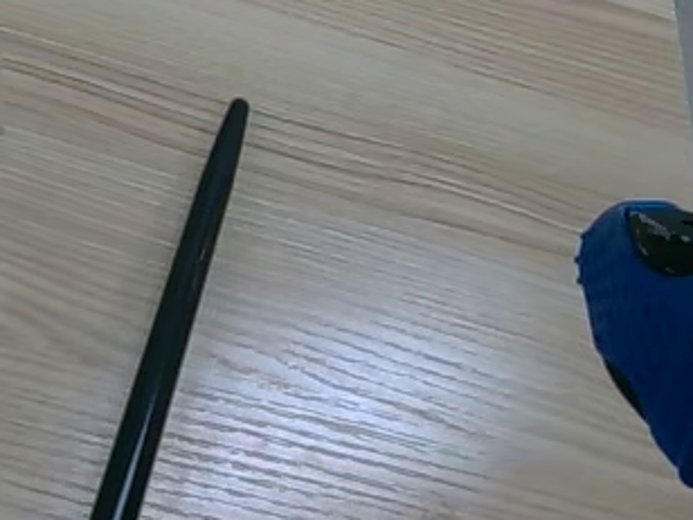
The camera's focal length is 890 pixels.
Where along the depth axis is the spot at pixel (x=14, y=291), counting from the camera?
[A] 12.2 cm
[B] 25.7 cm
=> [B]
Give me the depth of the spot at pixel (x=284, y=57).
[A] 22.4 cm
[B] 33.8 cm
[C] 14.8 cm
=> [B]
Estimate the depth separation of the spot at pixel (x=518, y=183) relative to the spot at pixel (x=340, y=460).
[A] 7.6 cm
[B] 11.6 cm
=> [A]
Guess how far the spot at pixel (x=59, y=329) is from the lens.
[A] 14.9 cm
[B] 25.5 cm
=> [B]
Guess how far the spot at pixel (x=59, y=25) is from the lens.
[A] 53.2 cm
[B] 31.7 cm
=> [B]
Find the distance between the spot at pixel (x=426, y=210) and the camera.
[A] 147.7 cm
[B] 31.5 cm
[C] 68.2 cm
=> [B]
